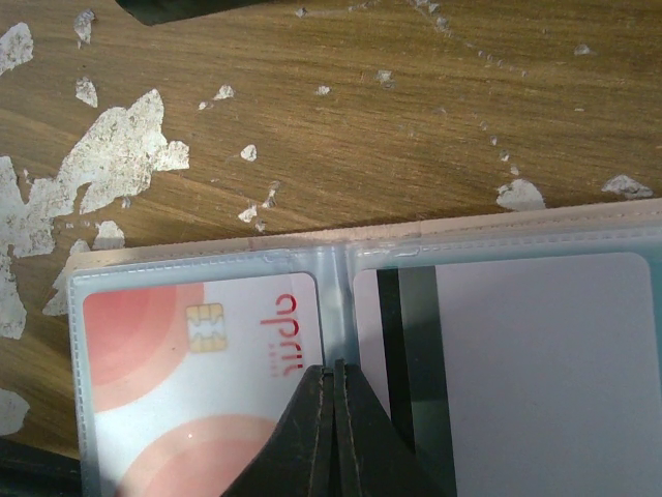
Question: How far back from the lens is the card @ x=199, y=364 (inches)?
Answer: 3.8 in

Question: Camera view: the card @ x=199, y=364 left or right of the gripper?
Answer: left

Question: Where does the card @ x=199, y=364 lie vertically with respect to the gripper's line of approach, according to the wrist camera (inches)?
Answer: 0.2 in up

